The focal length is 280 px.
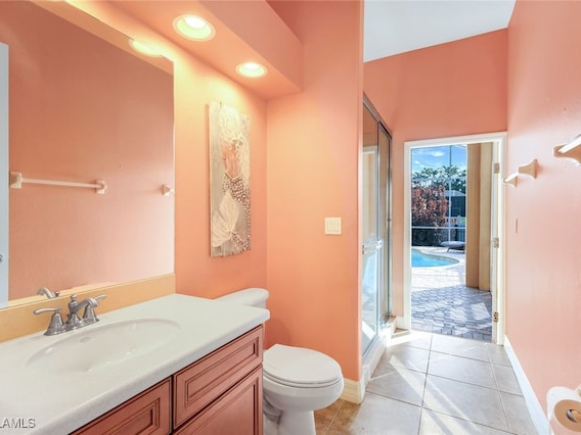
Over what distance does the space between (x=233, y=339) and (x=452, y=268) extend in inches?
261

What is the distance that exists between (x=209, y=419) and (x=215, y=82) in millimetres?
1700

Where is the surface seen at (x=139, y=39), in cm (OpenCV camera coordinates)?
(-71, -84, 133)

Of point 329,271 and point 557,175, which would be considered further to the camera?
point 329,271

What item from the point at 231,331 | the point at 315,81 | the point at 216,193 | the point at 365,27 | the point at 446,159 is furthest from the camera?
the point at 446,159

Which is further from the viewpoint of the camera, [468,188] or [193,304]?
[468,188]

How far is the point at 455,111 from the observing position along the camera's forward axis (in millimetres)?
2947

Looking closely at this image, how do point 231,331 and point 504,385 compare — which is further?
point 504,385

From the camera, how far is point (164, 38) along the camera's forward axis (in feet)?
4.69

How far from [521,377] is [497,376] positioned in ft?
0.60

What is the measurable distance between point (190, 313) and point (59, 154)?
0.78 m

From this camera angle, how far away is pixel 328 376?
145 centimetres

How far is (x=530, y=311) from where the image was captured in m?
1.89

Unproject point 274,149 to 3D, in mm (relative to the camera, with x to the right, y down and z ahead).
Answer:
(-120, -519, 2167)

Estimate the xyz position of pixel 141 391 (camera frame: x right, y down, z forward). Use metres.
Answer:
(-0.38, 0.44, 0.72)

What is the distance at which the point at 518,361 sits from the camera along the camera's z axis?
7.29 feet

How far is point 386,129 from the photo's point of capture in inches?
119

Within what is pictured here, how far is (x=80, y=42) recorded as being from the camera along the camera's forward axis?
3.69 ft

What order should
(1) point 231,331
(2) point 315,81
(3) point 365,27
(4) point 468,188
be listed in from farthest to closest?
1. (4) point 468,188
2. (3) point 365,27
3. (2) point 315,81
4. (1) point 231,331

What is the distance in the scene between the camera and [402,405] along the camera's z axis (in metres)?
1.90

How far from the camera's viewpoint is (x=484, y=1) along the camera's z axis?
2381 millimetres

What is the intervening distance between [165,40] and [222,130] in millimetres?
520

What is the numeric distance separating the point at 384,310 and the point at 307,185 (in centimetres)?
187
